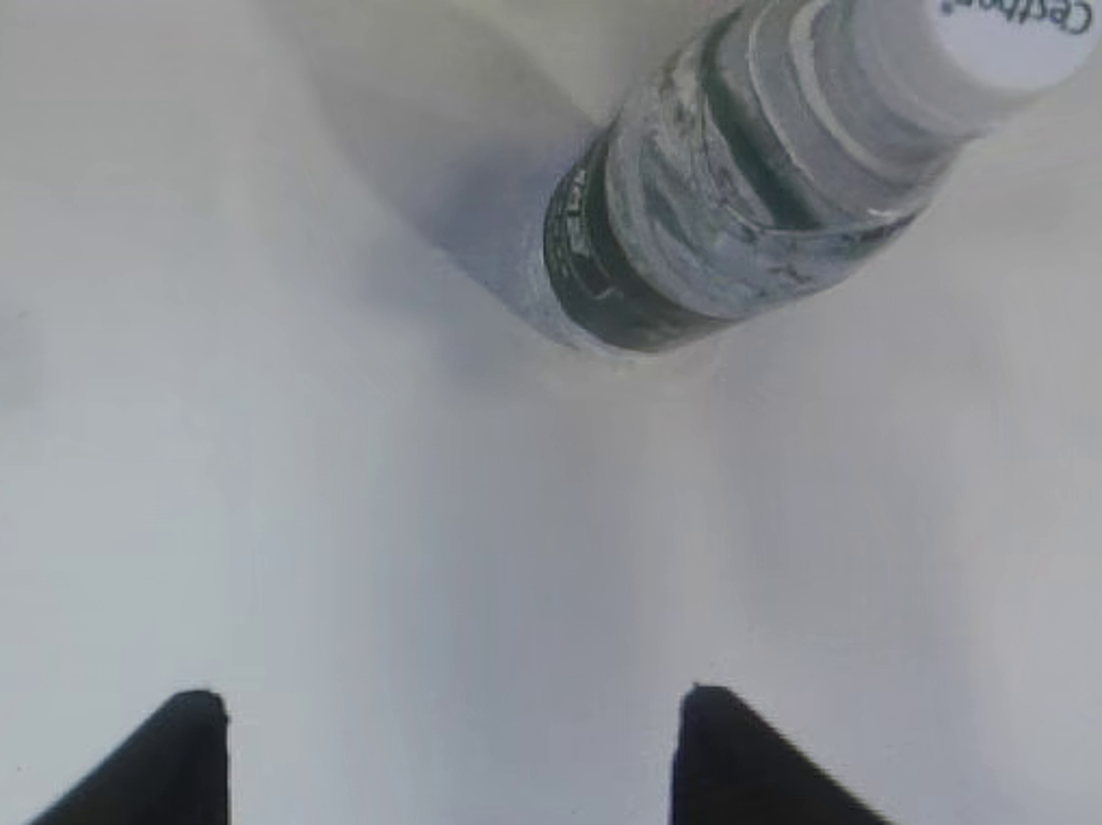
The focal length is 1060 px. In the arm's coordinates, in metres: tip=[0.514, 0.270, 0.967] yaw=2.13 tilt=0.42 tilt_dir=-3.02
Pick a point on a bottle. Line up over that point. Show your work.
Bottle: pixel (806, 128)
Spot straight below the gripper: (325, 604)
Error right in the image ≈ 0.068 m
Error up in the image ≈ 0.092 m
Image right, in the arm's axes = (cos(yaw), sin(yaw)) = (cos(2.13), sin(2.13)) = (-0.531, 0.848)
Image up, in the arm's axes = (-sin(yaw), cos(yaw)) = (-0.848, -0.531)
Move = error right · image right + error up · image up = 0.068 · (-0.531, 0.848) + 0.092 · (-0.848, -0.531) = (-0.114, 0.009) m
New position = tip + move = (0.514, 0.270) + (-0.114, 0.009) = (0.400, 0.279) m
Distance to move = √((-0.114)² + 0.009²) = 0.114 m
Lined up to begin with (within 0.02 m)? 0.114 ≥ 0.02, so no
